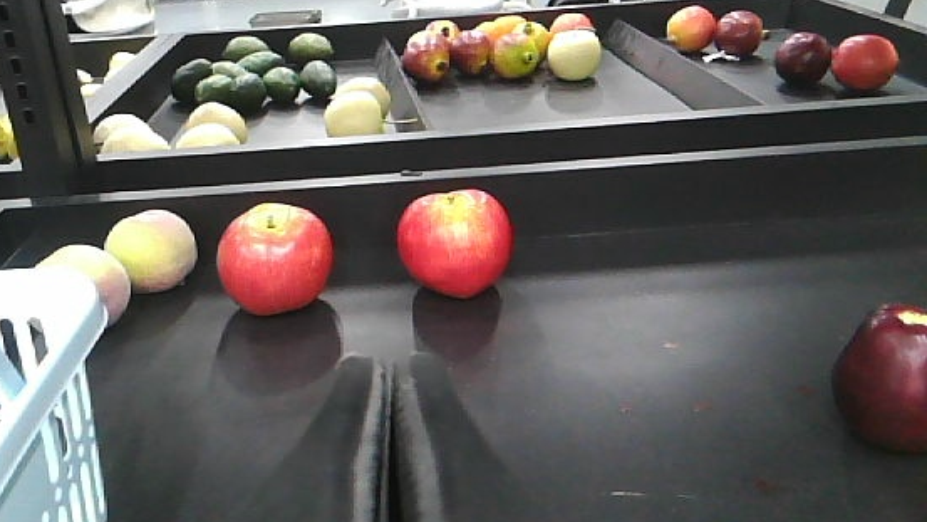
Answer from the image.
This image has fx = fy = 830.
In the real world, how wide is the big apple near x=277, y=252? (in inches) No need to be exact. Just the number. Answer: 4
